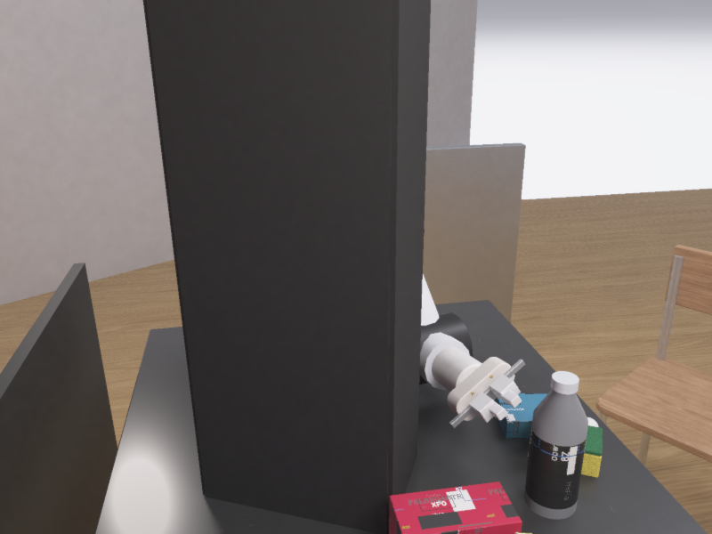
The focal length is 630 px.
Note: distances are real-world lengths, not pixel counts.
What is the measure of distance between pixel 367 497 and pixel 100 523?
0.328 meters

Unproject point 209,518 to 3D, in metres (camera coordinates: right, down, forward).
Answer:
(-0.179, 0.307, 0.769)

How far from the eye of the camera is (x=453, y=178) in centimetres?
256.5

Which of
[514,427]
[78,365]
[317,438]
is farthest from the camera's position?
[78,365]

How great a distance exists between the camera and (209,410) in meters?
0.751

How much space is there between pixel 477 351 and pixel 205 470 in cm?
56.1

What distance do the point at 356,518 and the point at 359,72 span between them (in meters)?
0.505

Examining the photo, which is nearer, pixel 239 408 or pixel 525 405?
pixel 239 408

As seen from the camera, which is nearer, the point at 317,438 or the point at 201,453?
the point at 317,438

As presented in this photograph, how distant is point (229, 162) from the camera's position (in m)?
0.628

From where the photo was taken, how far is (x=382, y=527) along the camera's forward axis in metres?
0.738

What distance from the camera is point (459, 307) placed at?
52.49 inches

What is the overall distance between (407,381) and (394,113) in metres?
0.327

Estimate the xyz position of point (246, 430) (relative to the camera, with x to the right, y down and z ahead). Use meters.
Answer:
(-0.129, 0.193, 0.745)

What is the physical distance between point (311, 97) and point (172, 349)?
0.733 metres

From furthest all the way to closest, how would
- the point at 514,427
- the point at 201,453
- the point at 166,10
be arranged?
1. the point at 514,427
2. the point at 201,453
3. the point at 166,10

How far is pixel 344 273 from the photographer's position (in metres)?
0.635

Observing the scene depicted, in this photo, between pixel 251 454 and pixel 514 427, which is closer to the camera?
pixel 251 454

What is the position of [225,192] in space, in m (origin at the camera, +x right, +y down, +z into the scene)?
(-0.133, -0.076, 0.642)

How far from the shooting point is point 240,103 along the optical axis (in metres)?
0.603

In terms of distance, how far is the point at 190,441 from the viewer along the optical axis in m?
0.911

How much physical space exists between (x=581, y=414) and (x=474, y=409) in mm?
136

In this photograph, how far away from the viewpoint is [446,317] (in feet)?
3.227
